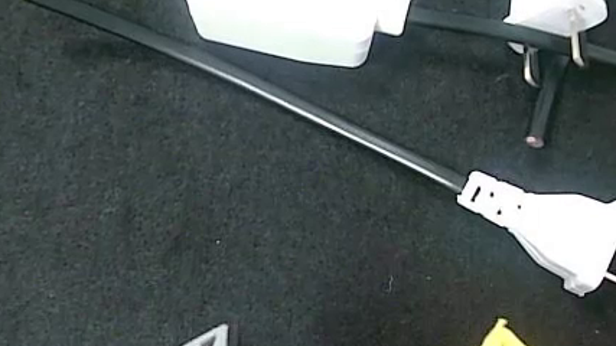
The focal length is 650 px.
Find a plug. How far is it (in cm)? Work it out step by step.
Location: (570, 234)
Endpoints: (557, 274), (573, 193)
Apparent span = sqrt((573 - 557)**2 + (274 - 193)**2) = 83 px
Actual span ~ 2.0 cm
Distance = focal length * actual span / apparent span = 650 * 2.0 / 83 = 15.7 cm
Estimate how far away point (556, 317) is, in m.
0.168
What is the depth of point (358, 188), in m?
0.177
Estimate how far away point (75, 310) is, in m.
0.176
